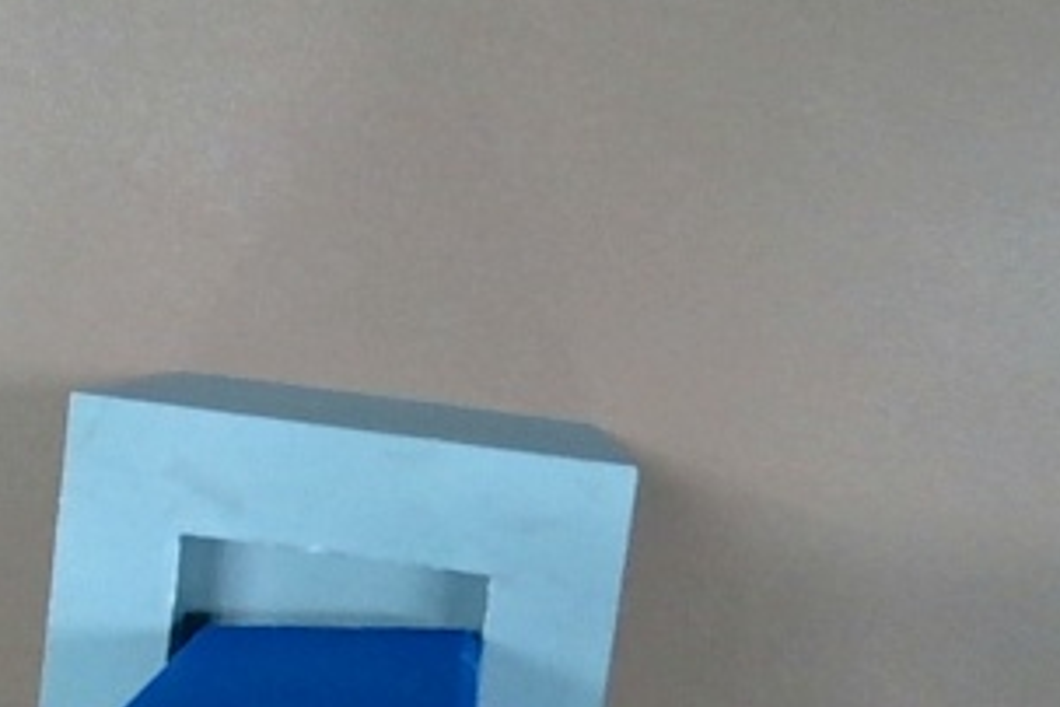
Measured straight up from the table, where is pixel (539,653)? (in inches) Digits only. 3.1
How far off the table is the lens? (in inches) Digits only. 11.4
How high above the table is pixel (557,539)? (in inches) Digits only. 3.1
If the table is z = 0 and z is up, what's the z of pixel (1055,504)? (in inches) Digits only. 0.0
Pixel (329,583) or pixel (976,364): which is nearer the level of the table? pixel (976,364)
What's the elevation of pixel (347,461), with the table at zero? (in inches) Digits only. 3.2
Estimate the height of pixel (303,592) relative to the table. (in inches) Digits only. 2.9
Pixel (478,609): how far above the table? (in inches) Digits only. 2.9
